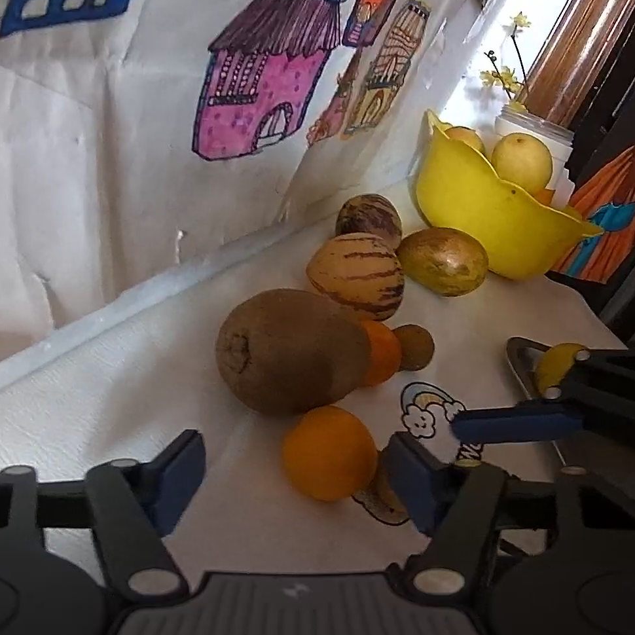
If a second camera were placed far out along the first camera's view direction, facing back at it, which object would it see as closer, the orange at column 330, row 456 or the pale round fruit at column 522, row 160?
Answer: The pale round fruit.
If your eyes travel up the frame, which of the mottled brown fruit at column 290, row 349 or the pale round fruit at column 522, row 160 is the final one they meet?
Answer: The pale round fruit.
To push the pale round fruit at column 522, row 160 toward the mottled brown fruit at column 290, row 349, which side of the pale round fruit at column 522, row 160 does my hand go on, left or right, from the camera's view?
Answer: Right.
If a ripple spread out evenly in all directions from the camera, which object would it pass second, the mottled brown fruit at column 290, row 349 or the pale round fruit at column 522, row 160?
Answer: The pale round fruit.
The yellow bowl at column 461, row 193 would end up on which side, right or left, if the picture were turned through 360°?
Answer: Right.
